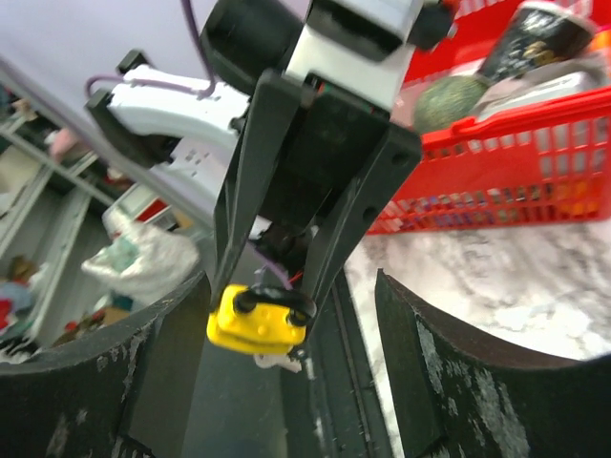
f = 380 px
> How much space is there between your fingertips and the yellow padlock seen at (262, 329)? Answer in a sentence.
The gap between the jaw tips and the yellow padlock seen at (262, 329) is about 0.046 m.
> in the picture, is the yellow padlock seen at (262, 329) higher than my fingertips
No.
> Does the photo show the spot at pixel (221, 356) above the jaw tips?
No.
